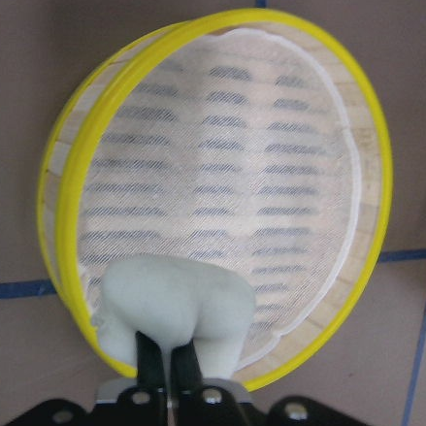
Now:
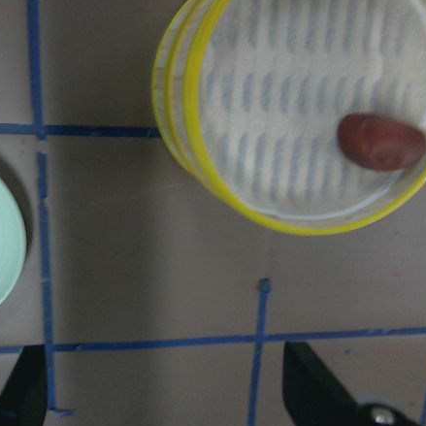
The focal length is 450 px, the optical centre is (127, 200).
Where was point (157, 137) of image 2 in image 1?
[53, 293]
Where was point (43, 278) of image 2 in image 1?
out of view
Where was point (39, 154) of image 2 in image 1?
out of view
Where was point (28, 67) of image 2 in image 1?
out of view
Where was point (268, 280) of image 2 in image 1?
out of view
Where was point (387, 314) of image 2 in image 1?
out of view
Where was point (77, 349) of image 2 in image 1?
out of view
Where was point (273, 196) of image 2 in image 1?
hidden
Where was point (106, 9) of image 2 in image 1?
out of view
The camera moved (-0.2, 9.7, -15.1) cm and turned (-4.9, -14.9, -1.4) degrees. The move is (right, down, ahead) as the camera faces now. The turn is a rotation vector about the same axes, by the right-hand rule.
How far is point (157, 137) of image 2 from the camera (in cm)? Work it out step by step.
Match in image 1: (53, 293)
Lens distortion: small
With the camera's turn undone = (53, 293) rotated by (4.9, 14.9, 1.4) degrees = (169, 252)
Disparity in y = 252 - 137 = 115 px
Pixels from centre = 252 - 200 = 52 px
Depth = (focal length × move down - pixels from centre × move ahead) / disparity = (450 × 9.7 - 52 × (-15.1)) / 115 = (4365 - (-785.2)) / 115 = 5150.2 / 115 = 44.8 cm
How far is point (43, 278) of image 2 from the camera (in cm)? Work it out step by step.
Match in image 1: out of view, so can't triangulate
Depth by eye ≈ 46.7 cm
